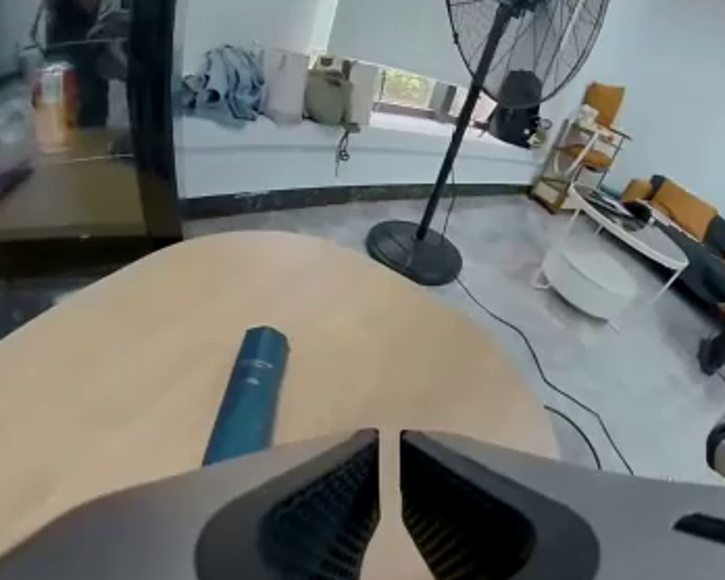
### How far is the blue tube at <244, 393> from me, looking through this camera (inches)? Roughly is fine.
about 9 inches

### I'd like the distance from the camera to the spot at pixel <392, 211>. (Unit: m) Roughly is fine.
about 1.54 metres

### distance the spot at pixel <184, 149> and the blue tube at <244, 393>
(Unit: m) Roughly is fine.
about 1.04 metres

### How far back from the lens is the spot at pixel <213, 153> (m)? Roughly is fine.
about 1.01 metres

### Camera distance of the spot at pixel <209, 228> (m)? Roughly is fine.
about 1.13 metres

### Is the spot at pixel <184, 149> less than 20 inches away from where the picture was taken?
no

